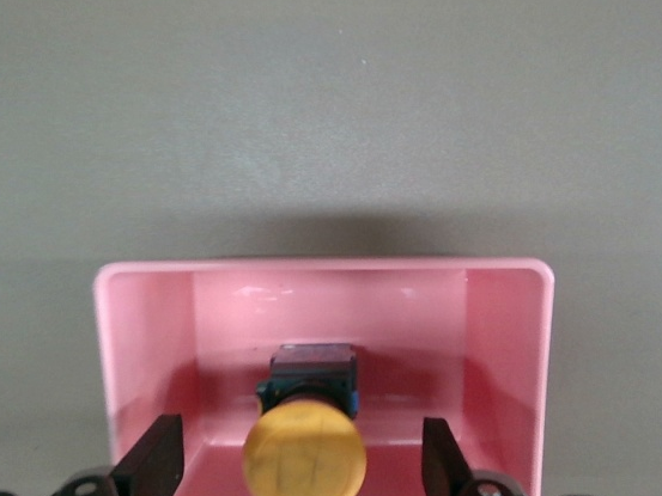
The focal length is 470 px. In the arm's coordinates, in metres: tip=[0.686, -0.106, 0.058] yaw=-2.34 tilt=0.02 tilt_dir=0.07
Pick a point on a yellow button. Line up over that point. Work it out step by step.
Yellow button: pixel (307, 461)
Spot straight below the gripper: (306, 434)
Offset right in the image ~ 0.001 m
Offset up in the image ~ 0.003 m
Image right, in the arm's axes = (cos(yaw), sin(yaw)) = (cos(-2.34), sin(-2.34)) = (-0.696, -0.718)
Image up, in the arm's axes = (-sin(yaw), cos(yaw)) = (0.718, -0.696)
Move = offset right * image right + offset up * image up = 0.001 * (-0.696, -0.718) + 0.003 * (0.718, -0.696) = (0.001, -0.003) m
New position = tip + move = (0.686, -0.106) + (0.001, -0.003) = (0.687, -0.109) m
Distance to move = sqrt(0.001**2 + (-0.003)**2) = 0.003 m
Already lined up (within 0.02 m)? 0.003 < 0.02, so yes
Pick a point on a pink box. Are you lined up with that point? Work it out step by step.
Pink box: pixel (144, 337)
Spot straight below the gripper: (306, 434)
Offset right in the image ~ -0.058 m
Offset up in the image ~ 0.034 m
Image right, in the arm's axes = (cos(yaw), sin(yaw)) = (cos(-2.34), sin(-2.34)) = (-0.696, -0.718)
Image up, in the arm's axes = (-sin(yaw), cos(yaw)) = (0.718, -0.696)
Move = offset right * image right + offset up * image up = -0.058 * (-0.696, -0.718) + 0.034 * (0.718, -0.696) = (0.065, 0.018) m
New position = tip + move = (0.686, -0.106) + (0.065, 0.018) = (0.751, -0.088) m
Distance to move = sqrt(0.065**2 + 0.018**2) = 0.067 m
Lined up (within 0.02 m)? 0.067 >= 0.02, so no
